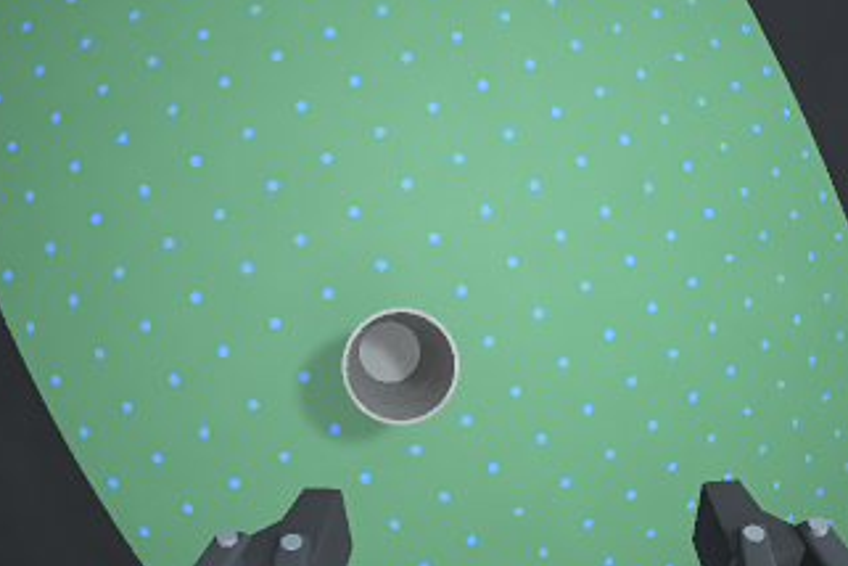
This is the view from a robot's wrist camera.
1. how far should the hand go to the side and up or down to be in front of the point at (453,136)
Report lengths in cm.
5.2 centimetres to the left, 4.2 centimetres up
2. How far should the hand move laterally to line up with the cup (cm)?
9.2 centimetres to the left
3. How do I get my jaws over to the point at (355,62)? Need all three directions. Report lengths in cm.
13.3 centimetres to the left, 10.7 centimetres up, 41.2 centimetres forward
